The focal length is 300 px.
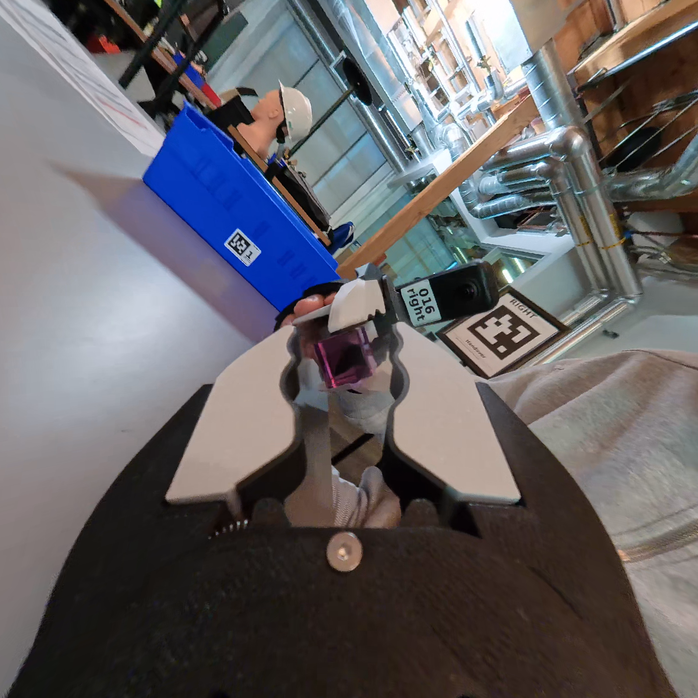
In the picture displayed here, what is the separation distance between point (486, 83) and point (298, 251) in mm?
3145

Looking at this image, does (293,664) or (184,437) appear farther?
(184,437)

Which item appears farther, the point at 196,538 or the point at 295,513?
the point at 295,513

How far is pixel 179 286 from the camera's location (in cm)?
26.8

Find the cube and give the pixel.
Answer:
(342,359)

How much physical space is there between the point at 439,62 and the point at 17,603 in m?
5.504

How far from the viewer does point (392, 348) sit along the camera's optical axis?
4.82 inches

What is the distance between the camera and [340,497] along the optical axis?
0.374 meters

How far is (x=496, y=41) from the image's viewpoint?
84.34 inches

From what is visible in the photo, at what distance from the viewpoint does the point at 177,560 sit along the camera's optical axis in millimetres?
49

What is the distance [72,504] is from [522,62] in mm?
3171

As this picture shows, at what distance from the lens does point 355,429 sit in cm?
206.7

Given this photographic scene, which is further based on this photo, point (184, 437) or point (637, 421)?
point (637, 421)

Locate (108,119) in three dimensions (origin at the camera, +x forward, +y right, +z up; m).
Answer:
(0.407, -0.328, 0.313)

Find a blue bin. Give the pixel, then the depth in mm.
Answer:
[225,210], 375 mm

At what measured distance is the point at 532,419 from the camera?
14.14 inches

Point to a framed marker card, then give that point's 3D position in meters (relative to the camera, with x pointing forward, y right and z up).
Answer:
(500, 332), at (0.940, 0.482, 0.049)

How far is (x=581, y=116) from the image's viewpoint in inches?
88.89

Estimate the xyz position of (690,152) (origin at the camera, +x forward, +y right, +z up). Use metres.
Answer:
(1.726, 1.985, 1.139)

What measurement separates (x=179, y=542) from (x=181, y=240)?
36.2cm
